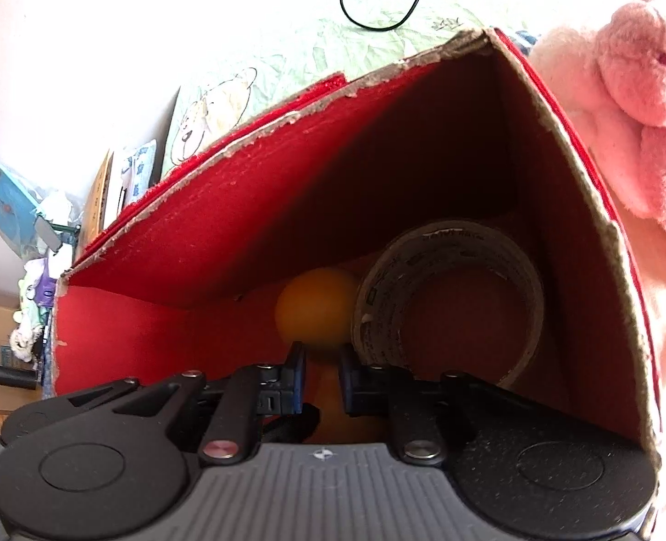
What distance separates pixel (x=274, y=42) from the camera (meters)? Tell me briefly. The camera is separated from pixel (x=274, y=42) by 0.368m.
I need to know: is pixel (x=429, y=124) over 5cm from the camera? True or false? True
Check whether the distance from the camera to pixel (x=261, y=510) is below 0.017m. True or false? False
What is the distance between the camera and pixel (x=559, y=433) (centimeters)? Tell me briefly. Pixel (x=559, y=433) sits 5.3cm from the camera.
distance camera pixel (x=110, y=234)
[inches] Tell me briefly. The camera sees pixel (x=110, y=234) at a depth of 6.3in.
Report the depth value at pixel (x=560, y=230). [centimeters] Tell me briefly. Seen from the camera, pixel (x=560, y=230) lies at a depth of 9.1cm.
